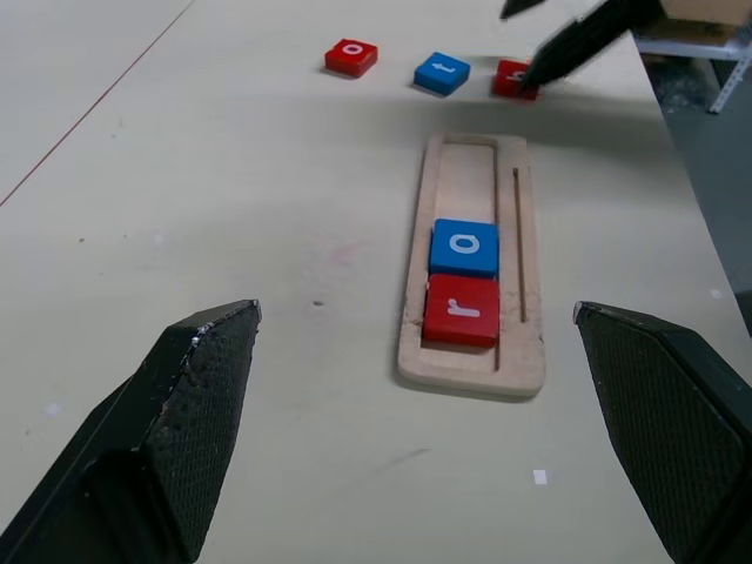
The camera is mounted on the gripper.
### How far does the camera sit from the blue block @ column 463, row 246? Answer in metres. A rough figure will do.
It's 0.22 metres away.

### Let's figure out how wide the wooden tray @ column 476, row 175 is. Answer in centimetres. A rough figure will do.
6 centimetres, roughly.

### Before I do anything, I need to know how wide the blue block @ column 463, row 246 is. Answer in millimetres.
Roughly 30 millimetres.

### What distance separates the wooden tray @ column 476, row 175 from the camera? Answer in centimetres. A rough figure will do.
Depth: 26 centimetres.

